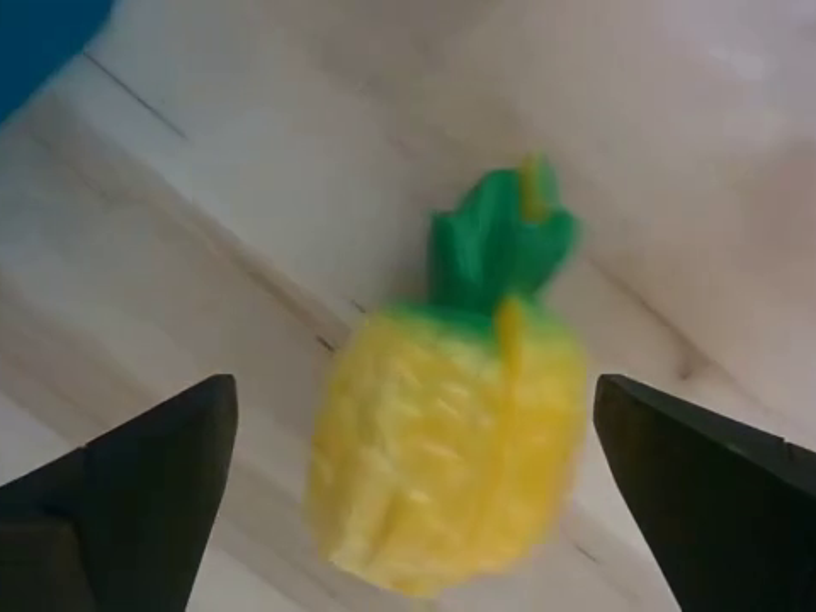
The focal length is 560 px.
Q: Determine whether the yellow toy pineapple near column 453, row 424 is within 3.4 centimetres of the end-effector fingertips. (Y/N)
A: Y
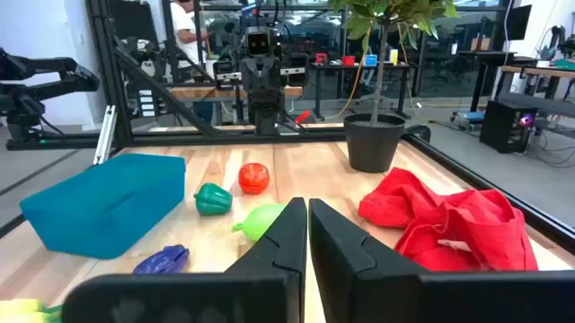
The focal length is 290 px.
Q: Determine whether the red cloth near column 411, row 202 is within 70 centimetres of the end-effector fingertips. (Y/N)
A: Y
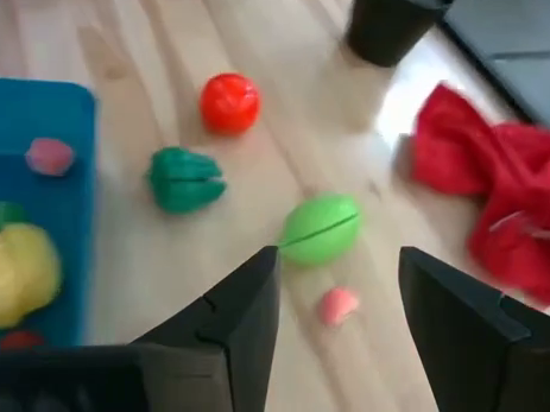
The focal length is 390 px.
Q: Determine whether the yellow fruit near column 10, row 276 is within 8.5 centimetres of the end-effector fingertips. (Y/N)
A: N
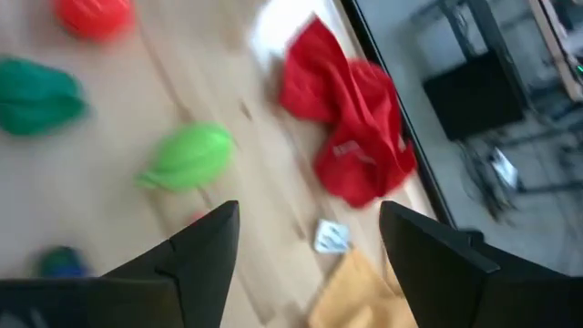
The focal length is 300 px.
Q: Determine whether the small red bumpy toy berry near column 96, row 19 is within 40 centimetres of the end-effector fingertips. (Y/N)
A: Y
